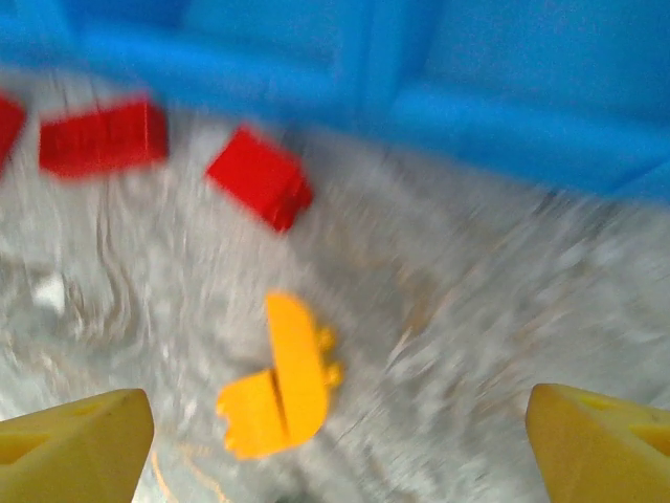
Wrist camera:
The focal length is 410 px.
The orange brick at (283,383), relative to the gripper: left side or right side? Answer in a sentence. To grasp the orange brick at (283,383), the jaws have to slide left.
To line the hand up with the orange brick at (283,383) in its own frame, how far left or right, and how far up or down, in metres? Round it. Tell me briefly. Move 0.02 m to the left and 0.05 m down.
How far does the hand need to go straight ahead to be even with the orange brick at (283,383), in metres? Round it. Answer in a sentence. For the fingertips to be even with the orange brick at (283,383), the arm must advance 0.06 m.
